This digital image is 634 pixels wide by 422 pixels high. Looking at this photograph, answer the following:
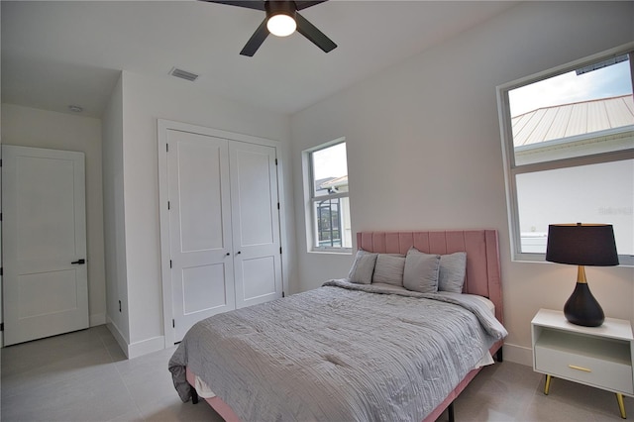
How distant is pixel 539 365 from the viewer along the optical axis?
196 cm

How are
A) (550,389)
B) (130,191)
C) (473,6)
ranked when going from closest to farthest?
(550,389)
(473,6)
(130,191)

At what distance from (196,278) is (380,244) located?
7.13 ft

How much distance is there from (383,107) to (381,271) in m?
1.86

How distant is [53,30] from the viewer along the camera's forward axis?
2355 millimetres

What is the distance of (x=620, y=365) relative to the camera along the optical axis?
1.70 metres

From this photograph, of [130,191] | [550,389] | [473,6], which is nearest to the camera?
[550,389]

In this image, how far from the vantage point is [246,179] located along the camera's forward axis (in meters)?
3.96

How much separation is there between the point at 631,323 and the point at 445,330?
1.36 m

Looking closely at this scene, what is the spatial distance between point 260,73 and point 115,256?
8.98 feet

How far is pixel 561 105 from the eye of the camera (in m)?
2.36

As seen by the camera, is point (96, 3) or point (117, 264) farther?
point (117, 264)

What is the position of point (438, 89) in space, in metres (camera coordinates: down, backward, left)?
(-1.21, -2.89, -1.21)

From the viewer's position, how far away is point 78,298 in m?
3.79

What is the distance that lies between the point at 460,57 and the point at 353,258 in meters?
2.42

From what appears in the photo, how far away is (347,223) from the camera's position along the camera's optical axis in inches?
153

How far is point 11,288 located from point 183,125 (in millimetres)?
2774

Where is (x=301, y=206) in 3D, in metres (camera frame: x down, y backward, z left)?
(-0.07, -4.41, 0.23)

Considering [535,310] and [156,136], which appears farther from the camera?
[156,136]

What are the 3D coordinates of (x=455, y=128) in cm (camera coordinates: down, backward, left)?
(-79, -277, -132)

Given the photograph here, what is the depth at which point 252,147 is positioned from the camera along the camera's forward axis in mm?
4051

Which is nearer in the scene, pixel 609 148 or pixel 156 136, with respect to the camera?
pixel 609 148

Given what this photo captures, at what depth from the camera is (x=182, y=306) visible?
10.7 feet
